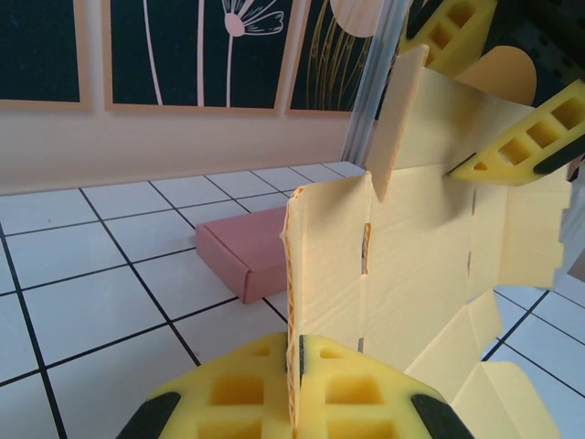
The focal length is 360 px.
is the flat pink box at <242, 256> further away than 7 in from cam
Yep.
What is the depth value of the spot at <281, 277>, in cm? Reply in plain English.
Seen from the camera, the spot at <281, 277> lies at a depth of 39.3 cm.
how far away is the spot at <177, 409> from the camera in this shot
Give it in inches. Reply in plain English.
The spot at <177, 409> lies at roughly 2.3 in from the camera.
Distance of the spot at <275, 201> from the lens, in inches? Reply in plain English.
The spot at <275, 201> is at a depth of 23.9 in.
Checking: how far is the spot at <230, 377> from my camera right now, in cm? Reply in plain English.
In camera coordinates, the spot at <230, 377> has a depth of 7.0 cm.
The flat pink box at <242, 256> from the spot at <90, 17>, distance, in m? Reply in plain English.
As the crow flies, the flat pink box at <242, 256> to the spot at <90, 17> is 0.376 m.
